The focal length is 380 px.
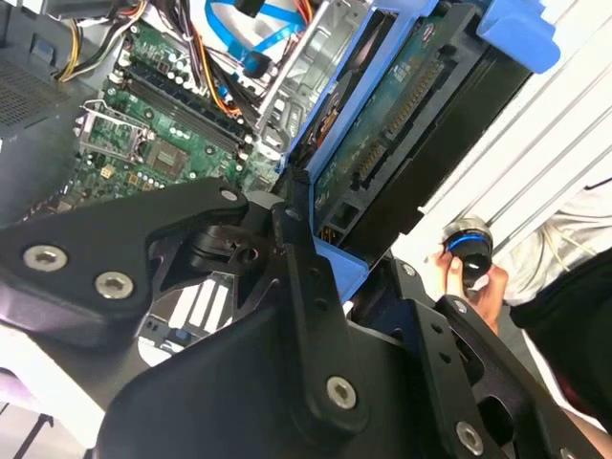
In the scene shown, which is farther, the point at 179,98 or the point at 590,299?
the point at 590,299

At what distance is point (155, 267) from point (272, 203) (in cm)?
4.4

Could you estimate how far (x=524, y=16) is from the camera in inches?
3.39

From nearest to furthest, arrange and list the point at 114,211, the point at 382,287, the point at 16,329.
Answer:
the point at 16,329 < the point at 114,211 < the point at 382,287

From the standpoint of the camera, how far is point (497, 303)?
19.61 inches

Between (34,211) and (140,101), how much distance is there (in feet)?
0.559

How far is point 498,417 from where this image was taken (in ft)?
0.305

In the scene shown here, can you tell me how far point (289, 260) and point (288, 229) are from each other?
0.018 metres

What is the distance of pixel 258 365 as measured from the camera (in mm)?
70

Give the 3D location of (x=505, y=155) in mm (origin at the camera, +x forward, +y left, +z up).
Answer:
(445, -237, 85)

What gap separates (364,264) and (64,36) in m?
0.425

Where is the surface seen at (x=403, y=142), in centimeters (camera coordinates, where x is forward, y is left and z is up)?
(10.9, -2.8, 2.5)

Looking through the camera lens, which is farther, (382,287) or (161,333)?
(161,333)

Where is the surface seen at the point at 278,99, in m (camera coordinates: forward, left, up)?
(0.404, 0.027, 0.136)

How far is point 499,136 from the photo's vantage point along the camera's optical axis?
433mm

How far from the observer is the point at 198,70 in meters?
0.344

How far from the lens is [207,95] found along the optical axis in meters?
0.388

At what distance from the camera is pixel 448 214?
492 mm

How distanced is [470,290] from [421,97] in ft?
1.560

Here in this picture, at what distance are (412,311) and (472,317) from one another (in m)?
0.028

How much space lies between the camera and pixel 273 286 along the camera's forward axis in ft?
0.298

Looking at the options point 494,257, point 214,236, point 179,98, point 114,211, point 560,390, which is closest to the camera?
point 114,211

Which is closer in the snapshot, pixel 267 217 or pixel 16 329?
pixel 16 329
